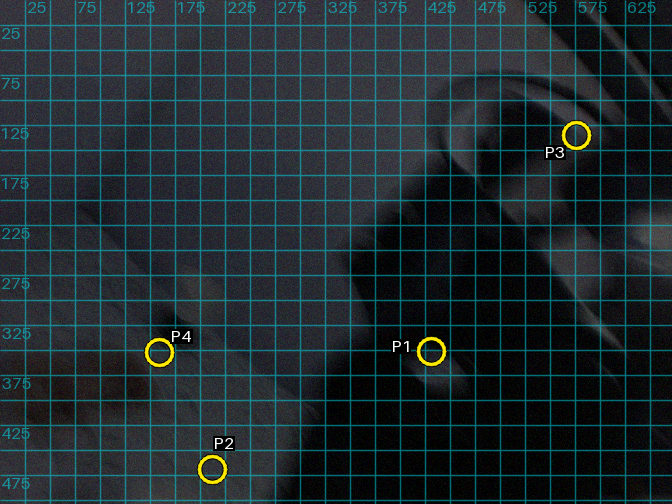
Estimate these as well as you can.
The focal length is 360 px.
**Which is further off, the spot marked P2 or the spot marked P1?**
The spot marked P2.

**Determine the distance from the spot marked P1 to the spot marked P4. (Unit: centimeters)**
Approx. 59.9 centimeters.

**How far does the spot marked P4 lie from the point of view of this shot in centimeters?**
Approx. 55.3 centimeters.

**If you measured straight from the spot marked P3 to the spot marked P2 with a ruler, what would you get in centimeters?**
Approx. 56.6 centimeters.

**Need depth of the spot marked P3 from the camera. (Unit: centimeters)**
Approx. 17.5 centimeters.

